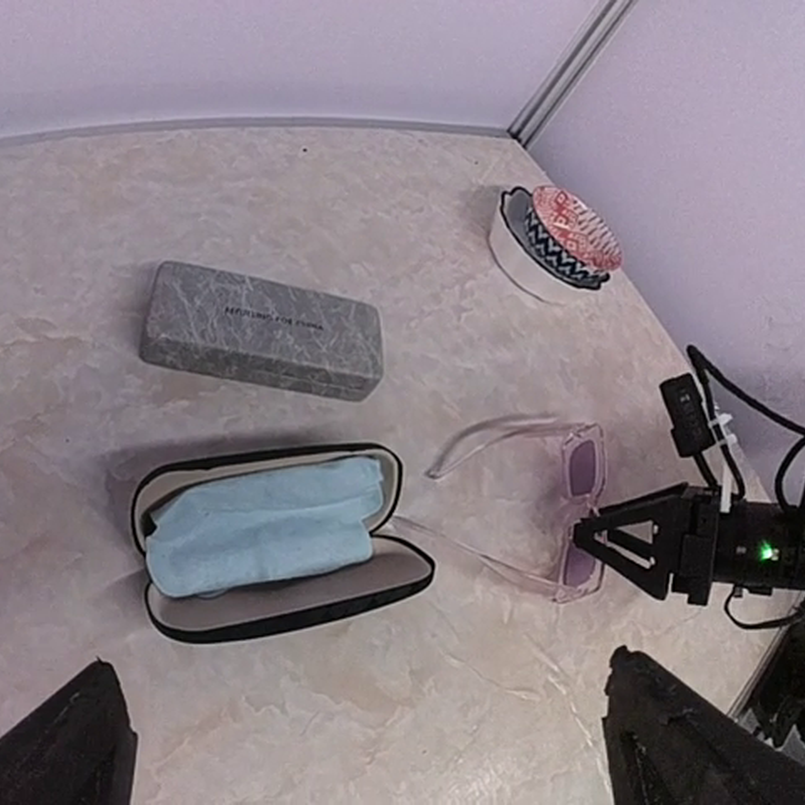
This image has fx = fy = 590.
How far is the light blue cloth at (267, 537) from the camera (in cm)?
33.3
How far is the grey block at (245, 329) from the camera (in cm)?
39.2
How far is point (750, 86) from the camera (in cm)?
54.0
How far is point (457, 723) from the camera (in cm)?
32.4
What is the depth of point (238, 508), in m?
0.32
